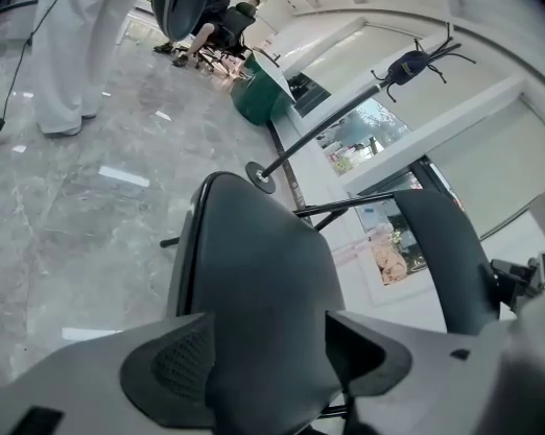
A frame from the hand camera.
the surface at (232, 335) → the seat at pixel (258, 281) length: 7.2 centimeters
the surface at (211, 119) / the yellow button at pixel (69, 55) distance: No yellow button in view
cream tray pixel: No cream tray in view
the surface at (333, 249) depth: 107.8 centimeters
